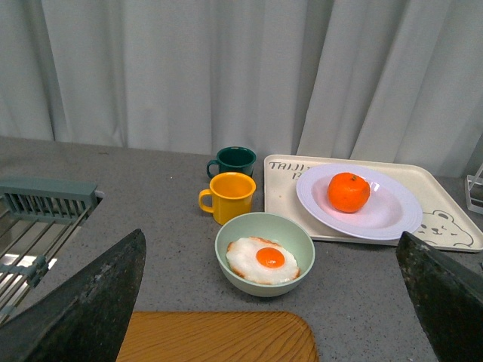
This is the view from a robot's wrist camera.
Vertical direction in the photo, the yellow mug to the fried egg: down.
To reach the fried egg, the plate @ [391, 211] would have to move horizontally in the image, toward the left.
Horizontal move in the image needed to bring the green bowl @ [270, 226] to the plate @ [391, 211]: right.
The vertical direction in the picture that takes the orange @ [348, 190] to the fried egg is down.
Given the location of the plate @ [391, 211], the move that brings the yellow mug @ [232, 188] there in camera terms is 0.30 m right, 0.04 m down and 0.03 m forward.
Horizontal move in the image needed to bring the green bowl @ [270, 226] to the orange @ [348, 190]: right.
